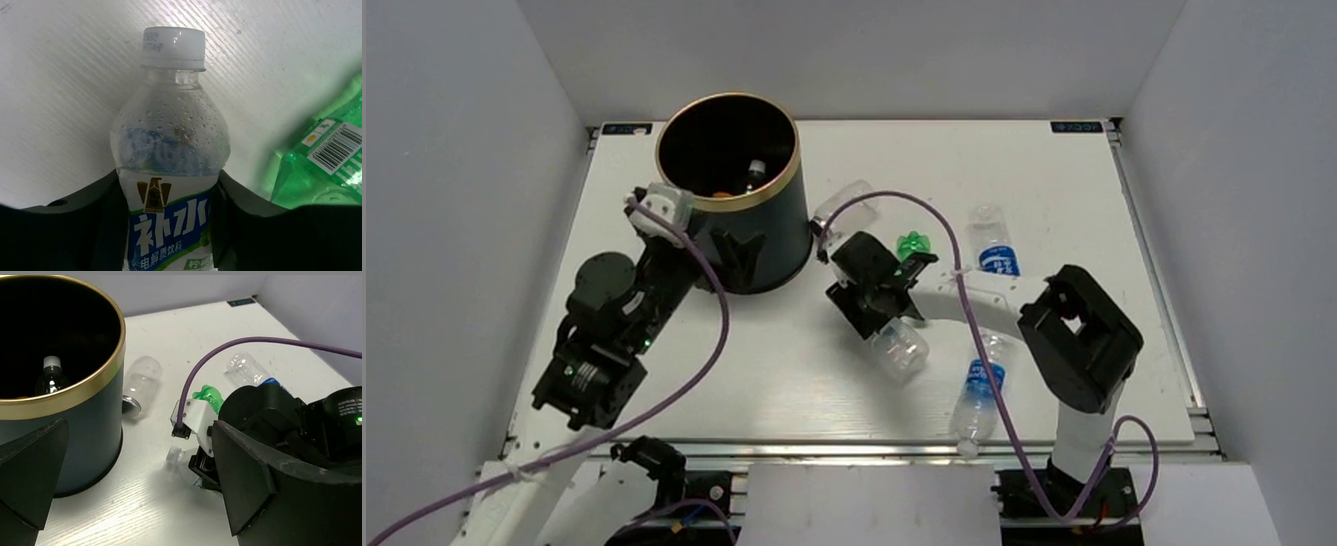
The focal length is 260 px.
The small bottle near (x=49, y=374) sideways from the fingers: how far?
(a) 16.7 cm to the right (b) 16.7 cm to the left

b

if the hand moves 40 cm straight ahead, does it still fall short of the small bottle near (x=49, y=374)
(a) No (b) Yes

a

